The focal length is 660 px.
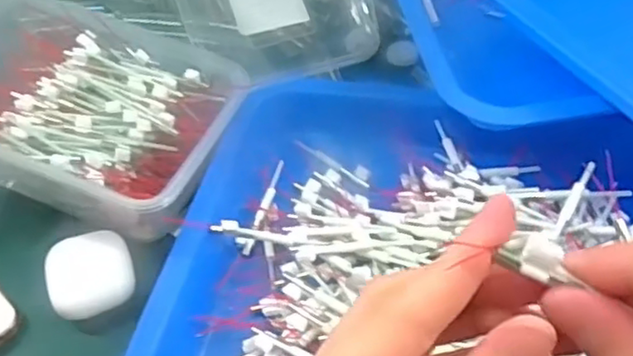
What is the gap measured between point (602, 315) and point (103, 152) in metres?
0.28

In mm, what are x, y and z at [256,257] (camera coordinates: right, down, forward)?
(-34, 44, 365)

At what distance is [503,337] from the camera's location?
158mm

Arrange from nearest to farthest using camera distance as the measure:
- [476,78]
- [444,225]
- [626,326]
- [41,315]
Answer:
1. [626,326]
2. [444,225]
3. [41,315]
4. [476,78]

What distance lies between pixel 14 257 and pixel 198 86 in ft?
0.48

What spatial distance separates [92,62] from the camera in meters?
0.40

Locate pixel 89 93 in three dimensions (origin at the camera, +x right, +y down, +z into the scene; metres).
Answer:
(-0.137, -0.051, 0.395)

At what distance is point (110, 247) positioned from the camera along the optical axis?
14.07 inches

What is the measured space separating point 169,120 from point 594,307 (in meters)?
0.27

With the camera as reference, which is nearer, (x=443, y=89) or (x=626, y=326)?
(x=626, y=326)

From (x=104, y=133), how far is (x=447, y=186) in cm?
19.5

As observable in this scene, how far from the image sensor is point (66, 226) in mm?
410

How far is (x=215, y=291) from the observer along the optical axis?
34.7cm

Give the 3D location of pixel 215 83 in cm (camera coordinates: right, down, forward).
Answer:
(-5.9, -5.6, 38.6)

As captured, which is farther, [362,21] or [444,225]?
[362,21]

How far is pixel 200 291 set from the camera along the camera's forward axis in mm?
338

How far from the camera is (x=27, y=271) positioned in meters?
0.37

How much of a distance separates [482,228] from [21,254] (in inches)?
11.99

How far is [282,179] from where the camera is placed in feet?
1.30

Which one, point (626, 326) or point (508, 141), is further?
point (508, 141)

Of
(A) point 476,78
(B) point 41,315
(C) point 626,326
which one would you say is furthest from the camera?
(A) point 476,78

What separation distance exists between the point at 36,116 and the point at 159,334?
0.15m

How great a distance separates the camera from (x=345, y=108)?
0.42 m
